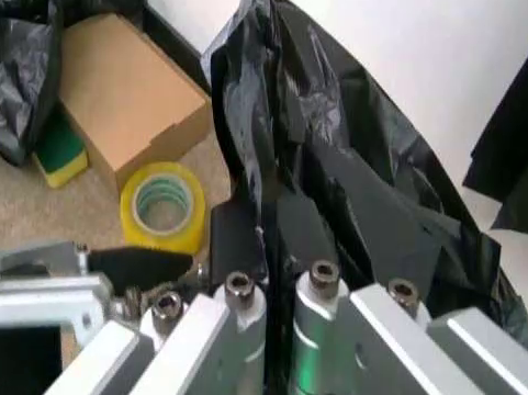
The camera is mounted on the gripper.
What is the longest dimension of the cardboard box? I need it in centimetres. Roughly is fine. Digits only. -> 27
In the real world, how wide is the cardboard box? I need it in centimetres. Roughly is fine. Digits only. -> 19
